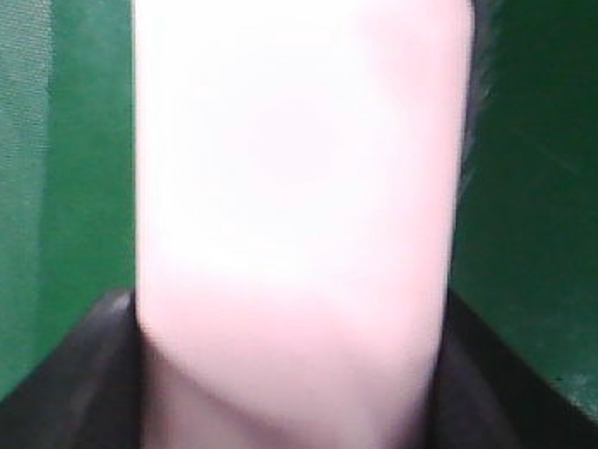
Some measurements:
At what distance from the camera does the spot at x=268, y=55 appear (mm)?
Roughly 92mm.
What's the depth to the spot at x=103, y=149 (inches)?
The spot at x=103, y=149 sits about 9.0in away.
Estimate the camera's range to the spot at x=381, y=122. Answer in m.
Approximately 0.095m.
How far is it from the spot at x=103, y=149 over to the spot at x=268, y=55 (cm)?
Approximately 14.4cm.
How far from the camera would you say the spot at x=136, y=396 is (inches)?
The camera is 4.3in from the spot at x=136, y=396.
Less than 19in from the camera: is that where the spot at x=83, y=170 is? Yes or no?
Yes.
